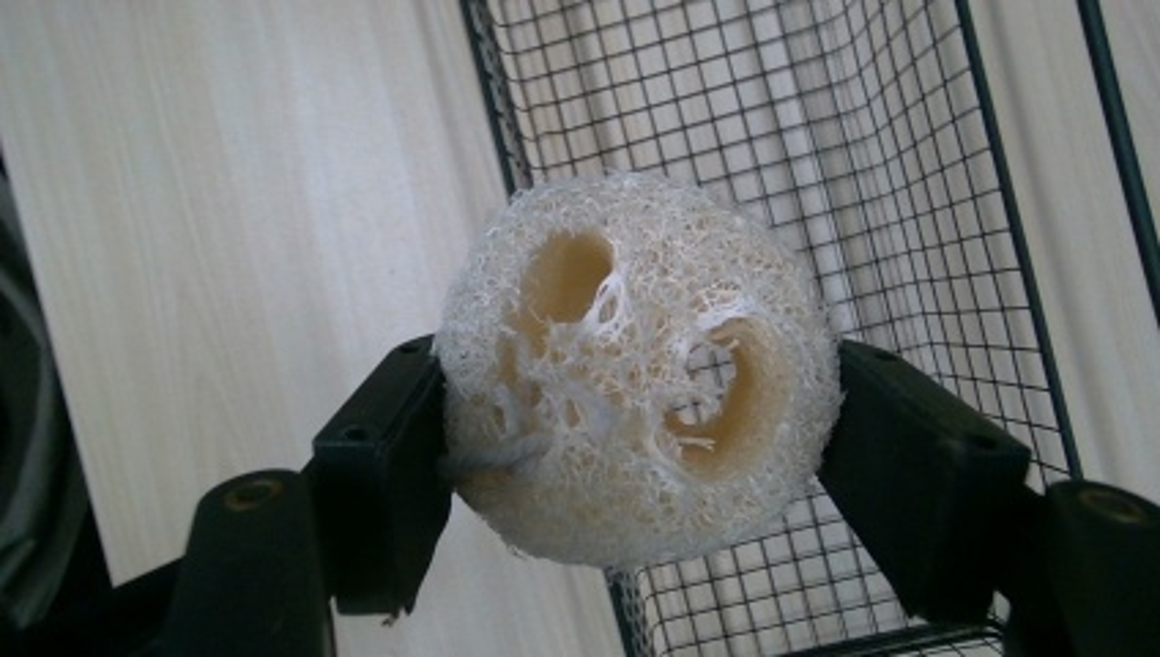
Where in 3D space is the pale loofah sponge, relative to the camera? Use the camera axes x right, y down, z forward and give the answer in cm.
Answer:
(0.6, -0.6, 7.4)
